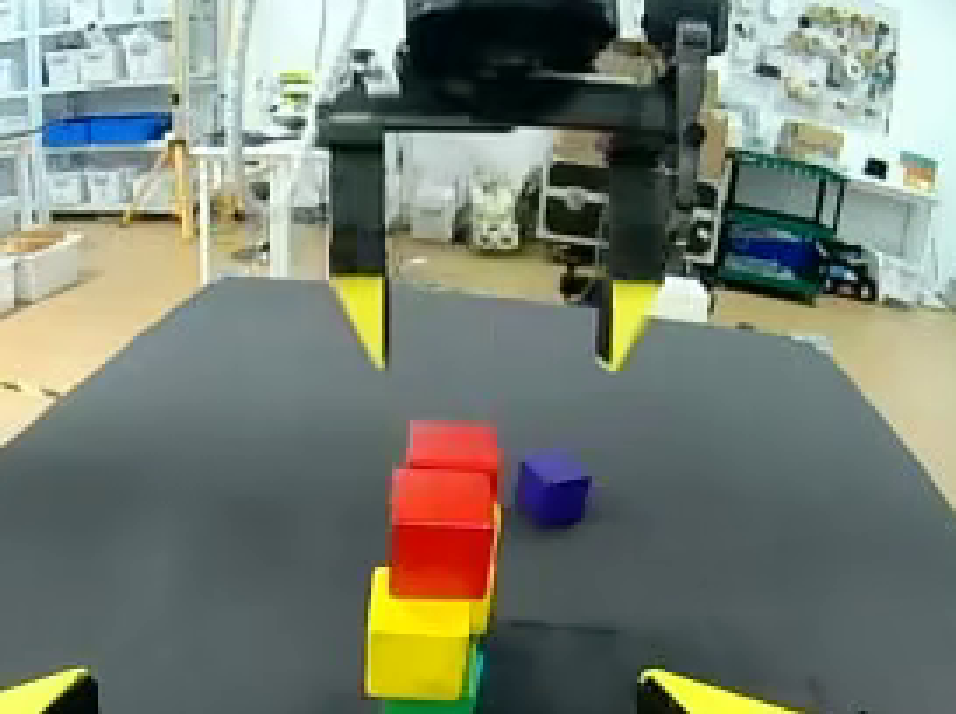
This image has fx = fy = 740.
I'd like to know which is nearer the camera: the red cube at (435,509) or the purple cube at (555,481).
The red cube is closer to the camera.
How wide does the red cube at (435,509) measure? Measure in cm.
Something like 2.9 cm.
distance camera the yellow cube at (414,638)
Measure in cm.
About 21.1 cm from the camera.
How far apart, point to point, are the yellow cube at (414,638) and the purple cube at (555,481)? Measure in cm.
Best guess: 21.0 cm.
